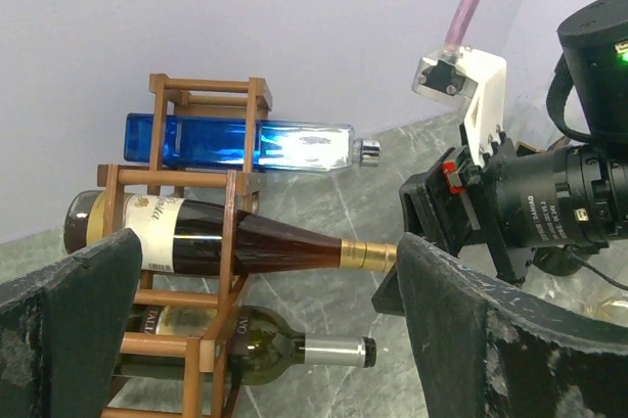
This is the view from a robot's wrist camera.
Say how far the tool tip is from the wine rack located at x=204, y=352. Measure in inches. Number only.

5.9

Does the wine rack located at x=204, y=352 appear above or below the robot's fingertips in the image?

below

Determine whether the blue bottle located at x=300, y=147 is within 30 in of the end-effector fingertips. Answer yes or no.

yes

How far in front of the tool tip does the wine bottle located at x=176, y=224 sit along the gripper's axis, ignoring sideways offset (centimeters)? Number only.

15.1

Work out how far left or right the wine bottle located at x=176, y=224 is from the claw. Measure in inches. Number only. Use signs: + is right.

-3.8

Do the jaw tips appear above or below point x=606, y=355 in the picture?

above

